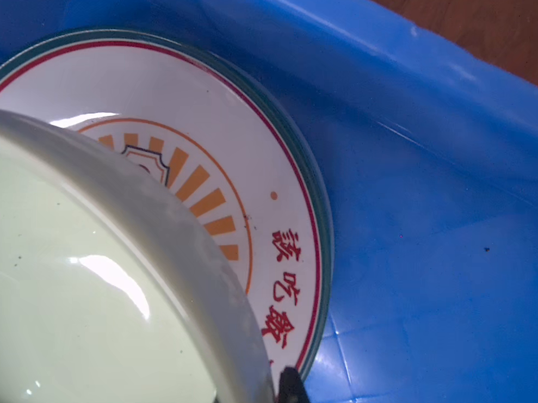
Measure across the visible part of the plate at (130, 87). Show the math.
Real span ≈ 16.3 cm
Opposite edges: (50, 38), (329, 289)
Apparent span = √((329 - 50)² + (289 - 38)²) = 375 px
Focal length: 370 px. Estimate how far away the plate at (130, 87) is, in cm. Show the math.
Distance from the camera = focal length · real span / apparent span = 370 · 16.3 / 375 = 16.1 cm
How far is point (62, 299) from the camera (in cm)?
11.9
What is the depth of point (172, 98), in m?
0.167
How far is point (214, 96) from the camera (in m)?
0.160
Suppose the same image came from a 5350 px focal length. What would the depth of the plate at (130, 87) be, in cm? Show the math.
Distance from the camera = focal length · real span / apparent span = 5350 · 16.3 / 375 = 232.5 cm
